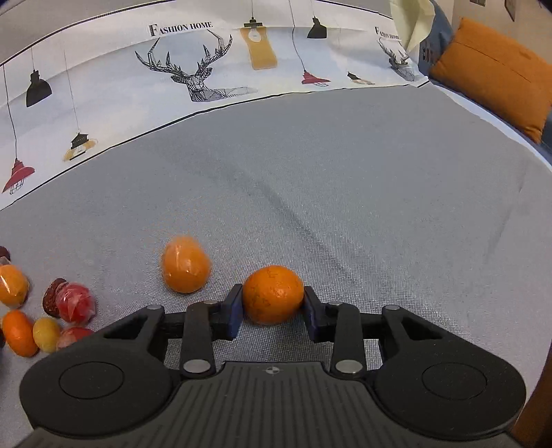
Question: depth of the surface at <61, 188>
Answer: 237 millimetres

Question: Would you say the surface at <389, 317> or the surface at <262, 163> is farther from the camera?
Answer: the surface at <262, 163>

Question: How far from the camera would you say the surface at <257, 88> is?
Answer: 419 millimetres

Question: Is the surface at <156, 301> more distant from the camera than 200 millimetres? Return a boolean.
Answer: false

Question: Tell me the distance between the surface at <389, 317> and the surface at <61, 188>.
Answer: 353 millimetres

Question: Give me the depth of the surface at <206, 141>.
Answer: 288 millimetres

Question: Report the depth value at the surface at <145, 39>.
Answer: 322 millimetres

